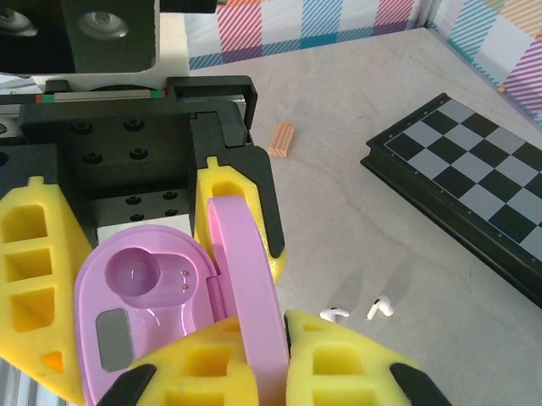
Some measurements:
Input: Measure the sideways offset of the checkerboard at (474,186) from the jaws. Use mm. Use signs: + is right.
Output: 261
Input: What advance is still needed to bring the fingertips level with the checkerboard at (474,186)? Use mm.
Output: 320
